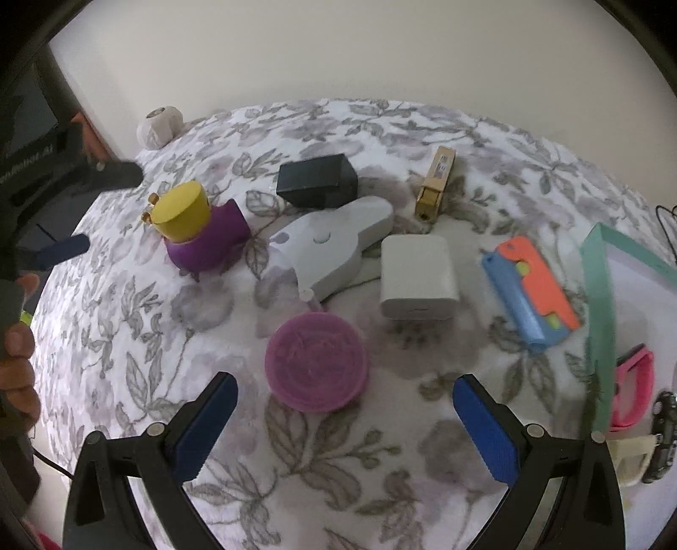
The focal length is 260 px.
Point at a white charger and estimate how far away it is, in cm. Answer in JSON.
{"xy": [419, 287], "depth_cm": 12.5}
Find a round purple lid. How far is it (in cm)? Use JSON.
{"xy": [316, 356], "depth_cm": 12.0}
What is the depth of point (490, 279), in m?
0.142
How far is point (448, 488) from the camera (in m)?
0.100
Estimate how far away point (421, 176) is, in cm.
19.5
